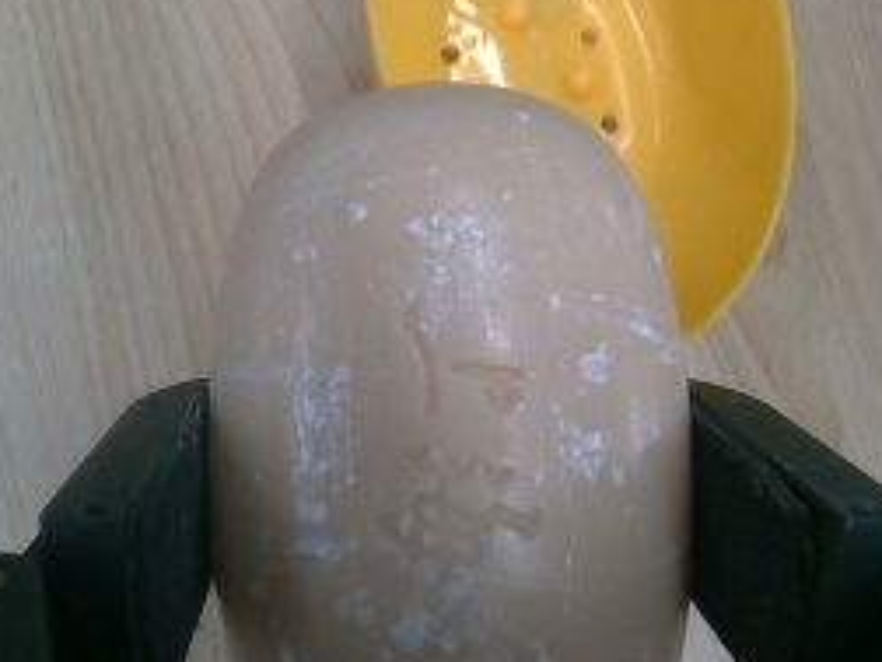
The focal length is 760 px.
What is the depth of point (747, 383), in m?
0.188
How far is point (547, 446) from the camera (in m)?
0.070
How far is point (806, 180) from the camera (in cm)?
19.3
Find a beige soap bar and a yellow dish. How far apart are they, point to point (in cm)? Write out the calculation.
Beige soap bar: pixel (449, 425), depth ≈ 7.0 cm
Yellow dish: pixel (656, 54), depth ≈ 17.4 cm
Gap across the image ≈ 9.9 cm
Depth gap = 17.4 − 7.0 = 10.4 cm
Distance = √(gap across the image² + depth gap²) = √(9.9² + 10.4²) = 14.4 cm
